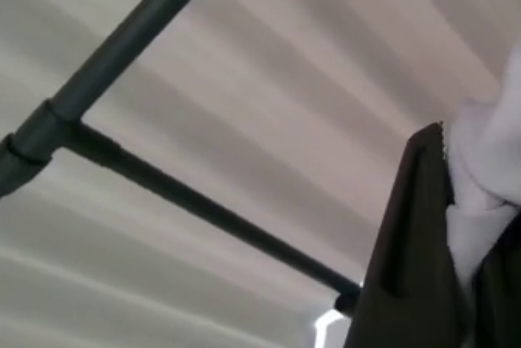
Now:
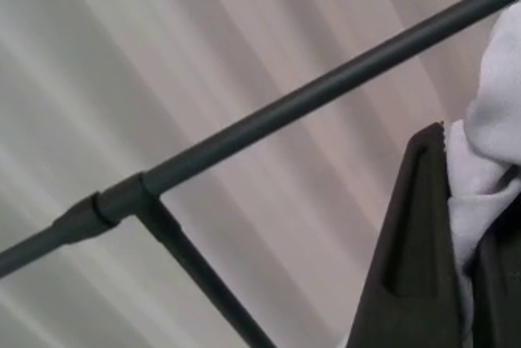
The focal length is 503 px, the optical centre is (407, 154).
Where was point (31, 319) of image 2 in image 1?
[43, 264]
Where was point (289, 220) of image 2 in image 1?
[258, 105]
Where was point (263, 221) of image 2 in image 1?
[232, 114]
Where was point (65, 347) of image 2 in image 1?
[87, 279]
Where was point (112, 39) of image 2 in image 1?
out of view
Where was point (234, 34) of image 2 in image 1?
out of view
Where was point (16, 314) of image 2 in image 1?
[26, 264]
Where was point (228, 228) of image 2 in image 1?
[198, 130]
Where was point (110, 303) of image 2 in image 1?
[112, 231]
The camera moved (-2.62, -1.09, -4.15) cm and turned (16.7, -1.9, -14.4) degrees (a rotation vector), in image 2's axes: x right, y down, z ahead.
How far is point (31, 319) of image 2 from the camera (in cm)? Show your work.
In image 1: (43, 264)
Lens distortion: too large to triangulate
Estimated depth ≈ 107.3 cm
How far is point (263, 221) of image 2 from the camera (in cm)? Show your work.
In image 1: (232, 114)
Lens distortion: small
With the camera's turn undone = (232, 114) rotated by (-16.7, 1.9, 14.4) degrees = (246, 220)
Parallax in x = 246 - 263 = -17 px
Pixels from centre = 246 - 407 = -161 px
Depth = (focal length * move right - pixels from centre * move ahead) / parallax = (503 * (-2.62) - (-161) * (-4.15)) / (-17) = (-1317.86 - 668.15) / (-17) = -1986.01 / (-17) = 116.8 cm
